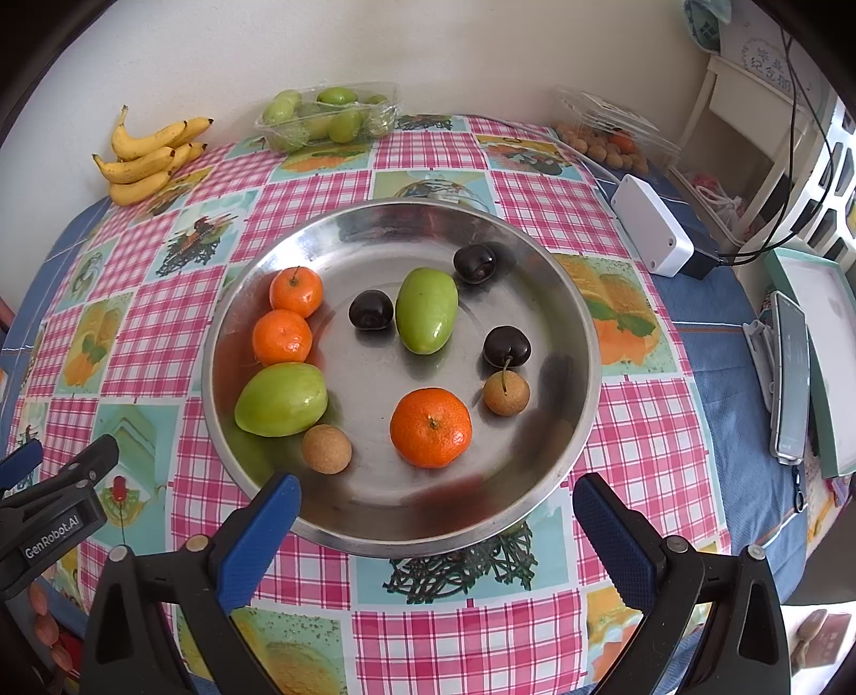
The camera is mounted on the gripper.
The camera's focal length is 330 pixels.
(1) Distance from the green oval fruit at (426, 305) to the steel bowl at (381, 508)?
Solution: 11.1 centimetres
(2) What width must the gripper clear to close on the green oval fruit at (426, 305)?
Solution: 3.4 centimetres
